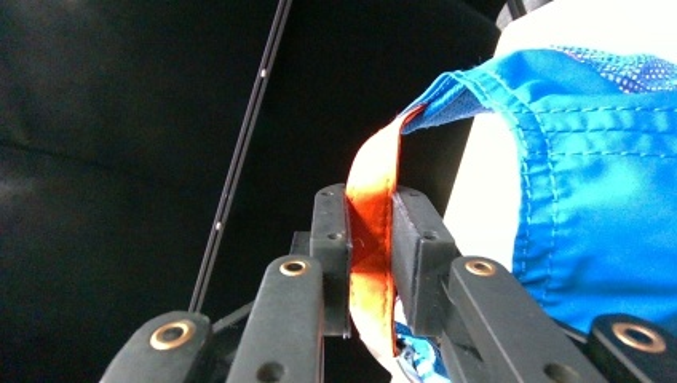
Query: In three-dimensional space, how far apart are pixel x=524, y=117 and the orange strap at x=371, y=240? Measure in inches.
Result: 2.5 inches
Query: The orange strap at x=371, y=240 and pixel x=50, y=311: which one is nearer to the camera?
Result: The orange strap at x=371, y=240
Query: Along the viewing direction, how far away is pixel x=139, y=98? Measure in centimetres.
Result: 108.0 centimetres
